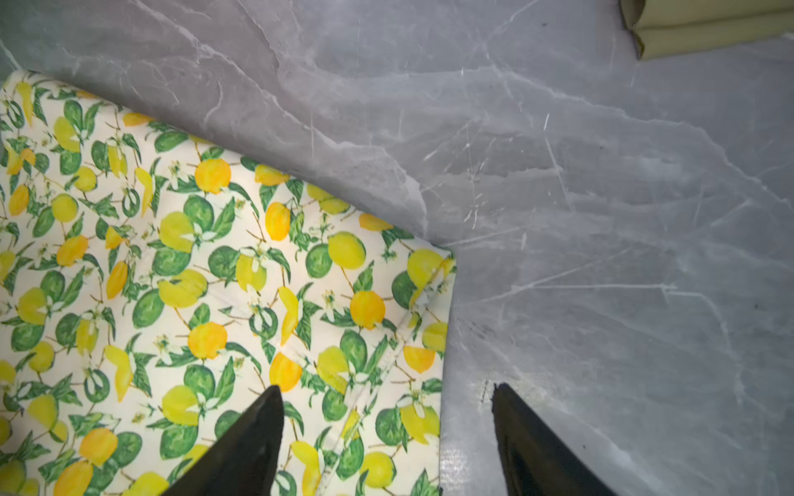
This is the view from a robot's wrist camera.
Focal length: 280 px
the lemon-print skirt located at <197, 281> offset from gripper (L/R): 0.13 m left.
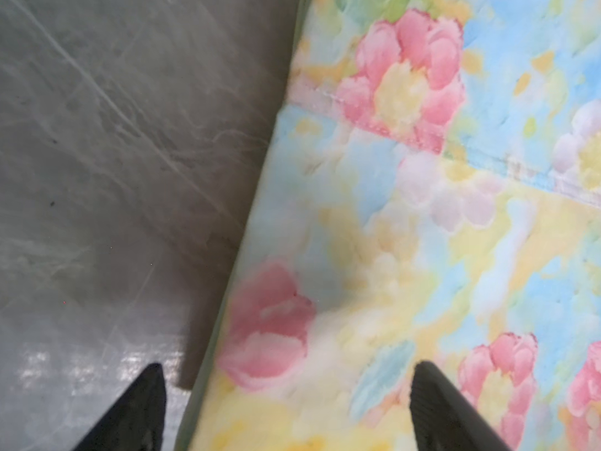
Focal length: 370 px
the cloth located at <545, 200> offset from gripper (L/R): 0.09 m right.
